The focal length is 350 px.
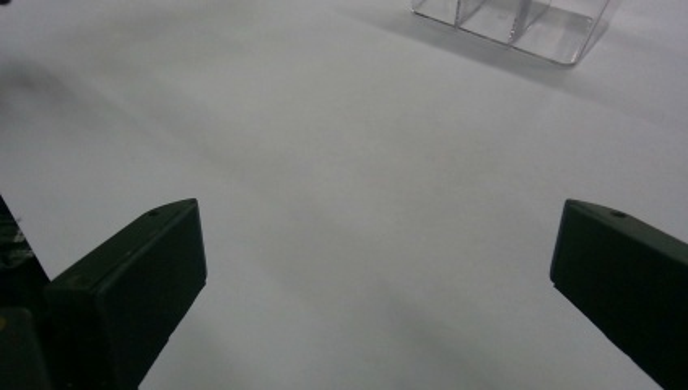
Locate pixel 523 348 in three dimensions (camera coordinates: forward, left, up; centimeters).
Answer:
(14.6, -7.5, -6.4)

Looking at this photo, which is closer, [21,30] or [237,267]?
[237,267]

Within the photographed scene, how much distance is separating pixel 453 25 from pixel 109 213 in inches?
10.44

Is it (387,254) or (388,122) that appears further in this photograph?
(388,122)

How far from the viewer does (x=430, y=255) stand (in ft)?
0.564

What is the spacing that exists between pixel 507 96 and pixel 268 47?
18.1 centimetres

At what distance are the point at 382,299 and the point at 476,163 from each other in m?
0.093

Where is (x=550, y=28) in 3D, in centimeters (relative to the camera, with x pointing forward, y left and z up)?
(21.8, -12.9, 10.3)

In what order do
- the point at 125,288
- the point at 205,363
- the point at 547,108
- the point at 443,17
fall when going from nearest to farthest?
the point at 125,288 → the point at 205,363 → the point at 547,108 → the point at 443,17

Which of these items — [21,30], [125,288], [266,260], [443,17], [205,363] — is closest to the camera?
[125,288]

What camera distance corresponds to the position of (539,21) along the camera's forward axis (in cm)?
22.0

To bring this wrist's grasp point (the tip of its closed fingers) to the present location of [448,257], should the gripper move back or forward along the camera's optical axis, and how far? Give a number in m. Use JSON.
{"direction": "forward", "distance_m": 0.058}

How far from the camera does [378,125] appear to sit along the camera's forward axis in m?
0.220

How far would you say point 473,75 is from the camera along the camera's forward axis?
233 millimetres

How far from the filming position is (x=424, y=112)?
0.221m

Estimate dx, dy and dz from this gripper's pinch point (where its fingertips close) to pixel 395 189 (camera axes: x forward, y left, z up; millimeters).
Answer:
(82, -20, 9)

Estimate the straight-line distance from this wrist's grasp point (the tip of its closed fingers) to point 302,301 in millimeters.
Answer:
77

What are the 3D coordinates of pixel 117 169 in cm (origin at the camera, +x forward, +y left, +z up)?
(23.2, 14.9, 1.6)

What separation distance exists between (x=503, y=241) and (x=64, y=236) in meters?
0.247

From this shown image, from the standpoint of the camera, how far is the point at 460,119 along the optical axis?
21.4 cm

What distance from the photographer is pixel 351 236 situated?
18.3 centimetres

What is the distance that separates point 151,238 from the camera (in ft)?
0.229

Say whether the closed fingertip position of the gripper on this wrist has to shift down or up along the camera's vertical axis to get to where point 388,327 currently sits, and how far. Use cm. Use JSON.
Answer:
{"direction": "down", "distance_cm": 5.3}

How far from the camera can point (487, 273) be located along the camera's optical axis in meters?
0.164

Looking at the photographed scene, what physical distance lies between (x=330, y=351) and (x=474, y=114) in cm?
15.8

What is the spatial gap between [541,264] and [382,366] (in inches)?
3.42

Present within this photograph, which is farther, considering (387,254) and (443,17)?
(443,17)
